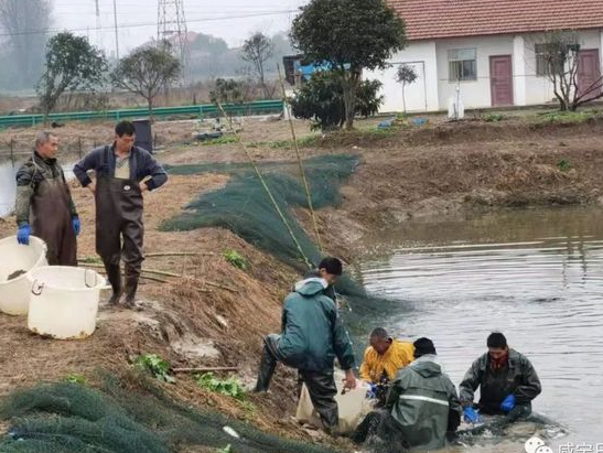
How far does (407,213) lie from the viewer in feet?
87.0

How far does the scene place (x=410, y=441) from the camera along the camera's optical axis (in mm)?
10171

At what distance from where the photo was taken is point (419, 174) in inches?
1116

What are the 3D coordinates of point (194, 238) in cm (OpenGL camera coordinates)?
(-135, -15, -1591)

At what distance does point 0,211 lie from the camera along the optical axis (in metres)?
26.4

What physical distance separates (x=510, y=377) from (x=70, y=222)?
410 centimetres

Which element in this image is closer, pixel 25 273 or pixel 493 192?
pixel 25 273

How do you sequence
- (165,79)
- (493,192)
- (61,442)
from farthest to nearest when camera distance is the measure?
(165,79) > (493,192) > (61,442)

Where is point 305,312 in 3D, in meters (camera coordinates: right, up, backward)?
(0.03, -0.67, -9.89)

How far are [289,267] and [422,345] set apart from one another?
7.29m

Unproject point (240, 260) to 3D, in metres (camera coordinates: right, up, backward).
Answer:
(-0.74, -0.42, -15.36)

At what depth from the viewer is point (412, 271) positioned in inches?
761

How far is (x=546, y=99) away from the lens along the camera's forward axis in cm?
4034

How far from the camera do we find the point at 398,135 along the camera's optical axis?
3145 cm

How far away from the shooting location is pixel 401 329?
48.9 ft

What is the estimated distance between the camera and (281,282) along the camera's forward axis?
16.6m

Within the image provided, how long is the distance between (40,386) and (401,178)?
20.8 meters

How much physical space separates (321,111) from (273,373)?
2424 centimetres

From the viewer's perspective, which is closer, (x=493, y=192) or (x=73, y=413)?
(x=73, y=413)

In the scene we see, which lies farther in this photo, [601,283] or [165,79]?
[165,79]

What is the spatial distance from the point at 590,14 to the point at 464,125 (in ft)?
38.7

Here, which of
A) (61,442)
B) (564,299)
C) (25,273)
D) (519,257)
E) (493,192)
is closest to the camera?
(61,442)

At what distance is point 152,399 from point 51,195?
112 inches
